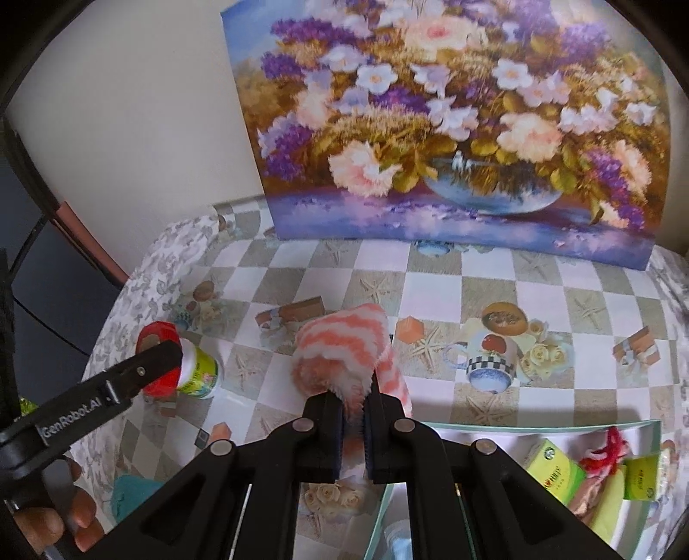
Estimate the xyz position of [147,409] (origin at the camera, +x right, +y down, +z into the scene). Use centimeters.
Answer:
(-31.1, 16.4, 29.5)

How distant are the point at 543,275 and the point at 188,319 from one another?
0.51m

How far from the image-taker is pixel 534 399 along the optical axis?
195mm

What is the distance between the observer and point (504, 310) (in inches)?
9.91

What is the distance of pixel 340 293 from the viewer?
0.32m

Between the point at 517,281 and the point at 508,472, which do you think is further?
the point at 517,281

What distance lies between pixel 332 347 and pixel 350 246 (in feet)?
0.89

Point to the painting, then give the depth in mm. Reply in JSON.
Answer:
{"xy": [452, 121], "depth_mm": 217}

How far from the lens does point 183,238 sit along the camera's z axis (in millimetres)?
531

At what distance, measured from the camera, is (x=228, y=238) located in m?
0.46

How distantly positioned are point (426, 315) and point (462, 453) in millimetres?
215

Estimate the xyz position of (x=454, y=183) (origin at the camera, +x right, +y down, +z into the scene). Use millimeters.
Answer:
(121, -138, 265)

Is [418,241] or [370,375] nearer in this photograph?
[370,375]

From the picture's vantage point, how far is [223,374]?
0.30 m

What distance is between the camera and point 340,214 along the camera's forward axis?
344mm

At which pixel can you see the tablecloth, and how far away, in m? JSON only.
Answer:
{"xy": [538, 275], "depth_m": 0.259}

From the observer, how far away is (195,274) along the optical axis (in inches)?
16.92

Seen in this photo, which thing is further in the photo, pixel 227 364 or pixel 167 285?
pixel 167 285

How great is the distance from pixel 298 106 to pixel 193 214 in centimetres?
46.6
